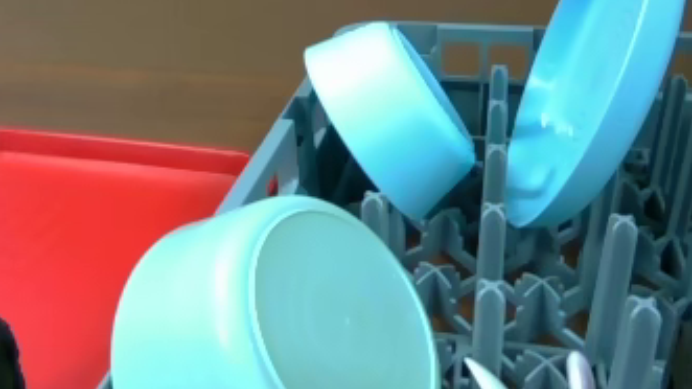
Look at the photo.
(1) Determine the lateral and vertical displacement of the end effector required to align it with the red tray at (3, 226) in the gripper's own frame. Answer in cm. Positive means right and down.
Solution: -22.6, 18.8
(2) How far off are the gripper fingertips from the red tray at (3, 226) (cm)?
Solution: 41.8
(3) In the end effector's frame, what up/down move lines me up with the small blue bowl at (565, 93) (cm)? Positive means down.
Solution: 10.1
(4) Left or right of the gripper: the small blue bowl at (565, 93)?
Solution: right
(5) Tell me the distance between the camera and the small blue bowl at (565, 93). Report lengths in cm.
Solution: 42.8
